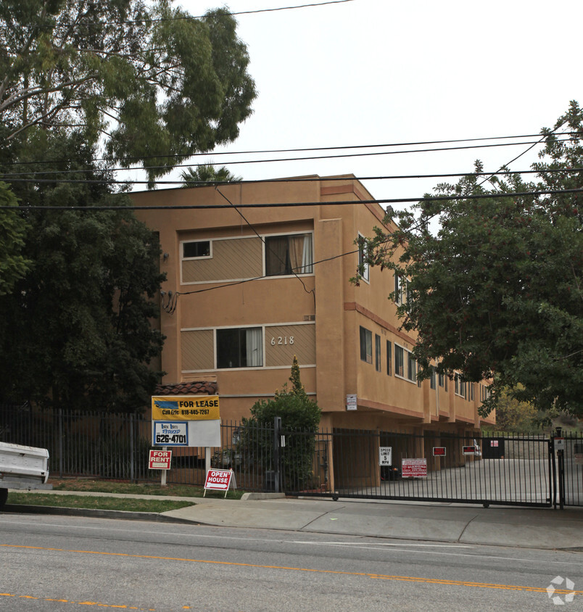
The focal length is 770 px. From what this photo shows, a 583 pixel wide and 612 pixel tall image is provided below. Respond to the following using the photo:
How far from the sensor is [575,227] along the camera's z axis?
599 inches

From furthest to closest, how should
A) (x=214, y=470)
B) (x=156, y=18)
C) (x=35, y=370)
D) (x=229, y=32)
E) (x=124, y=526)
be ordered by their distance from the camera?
(x=229, y=32), (x=156, y=18), (x=35, y=370), (x=214, y=470), (x=124, y=526)

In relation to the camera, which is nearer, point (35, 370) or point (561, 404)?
point (561, 404)

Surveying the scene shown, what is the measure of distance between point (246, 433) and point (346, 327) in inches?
204

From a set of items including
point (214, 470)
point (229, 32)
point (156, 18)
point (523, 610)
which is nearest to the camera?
point (523, 610)

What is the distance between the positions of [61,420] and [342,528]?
10.0m

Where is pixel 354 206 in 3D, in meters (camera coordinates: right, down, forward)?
(2.02, -3.21, 24.94)

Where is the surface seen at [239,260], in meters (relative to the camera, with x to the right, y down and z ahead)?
(-1.73, -1.51, 25.78)

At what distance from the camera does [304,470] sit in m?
21.2

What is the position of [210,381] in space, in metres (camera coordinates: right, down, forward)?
(-2.64, 2.47, 25.25)

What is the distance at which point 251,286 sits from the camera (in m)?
25.5

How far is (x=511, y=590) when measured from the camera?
816cm

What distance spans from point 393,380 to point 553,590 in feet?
69.1

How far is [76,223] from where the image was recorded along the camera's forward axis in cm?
2177

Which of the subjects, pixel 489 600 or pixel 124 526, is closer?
pixel 489 600

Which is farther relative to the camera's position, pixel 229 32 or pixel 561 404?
pixel 229 32

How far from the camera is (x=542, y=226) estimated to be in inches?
588

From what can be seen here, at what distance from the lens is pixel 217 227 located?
1017 inches

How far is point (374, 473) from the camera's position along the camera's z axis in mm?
28453

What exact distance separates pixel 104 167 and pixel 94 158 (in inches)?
27.1

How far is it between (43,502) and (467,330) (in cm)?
980

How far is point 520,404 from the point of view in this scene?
66188mm

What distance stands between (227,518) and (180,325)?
11.5 meters
